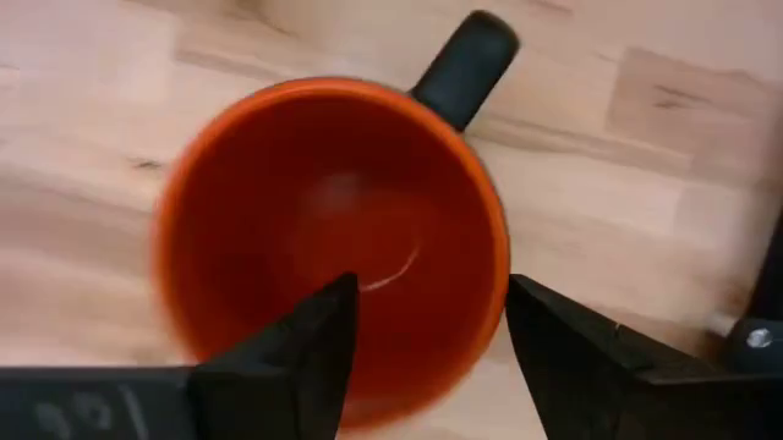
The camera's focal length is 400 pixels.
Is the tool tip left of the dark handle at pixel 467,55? Yes
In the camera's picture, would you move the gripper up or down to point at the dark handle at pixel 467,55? Up
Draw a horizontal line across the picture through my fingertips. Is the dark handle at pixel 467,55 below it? No
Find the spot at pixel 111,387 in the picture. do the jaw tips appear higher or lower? Higher
